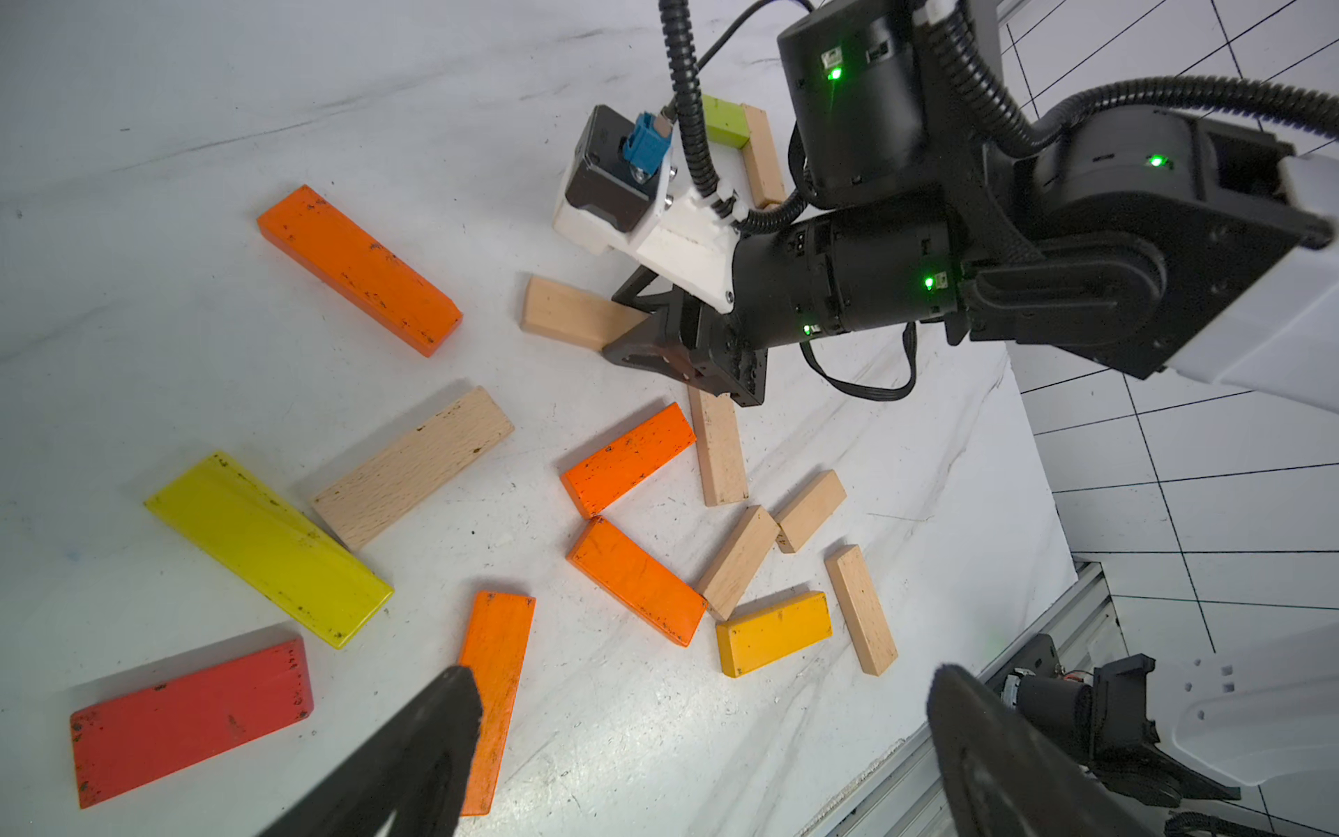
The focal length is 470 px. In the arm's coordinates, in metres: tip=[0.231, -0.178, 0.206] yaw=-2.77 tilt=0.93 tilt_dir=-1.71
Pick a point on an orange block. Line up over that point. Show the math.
Orange block: pixel (499, 652)
Where the gripper would land: (495, 622)
Offset right in the picture ≈ 0.003 m
Offset up in the picture ≈ -0.013 m
Picture right, in the arm's axes = (cos(yaw), sin(yaw)) = (cos(-2.77), sin(-2.77)) = (-0.932, -0.363)
Picture up, in the arm's axes = (-sin(yaw), cos(yaw)) = (0.363, -0.932)
Move = offset right × picture right + offset up × picture up = 0.003 × (-0.932, -0.363) + (-0.013) × (0.363, -0.932) = (-0.008, 0.011) m
New position = tip + move = (0.231, -0.178) + (-0.008, 0.011) = (0.223, -0.167) m
Distance to move = √((-0.008)² + 0.011²) = 0.014 m
Already lined up (within 0.02 m)? 0.014 < 0.02, so yes
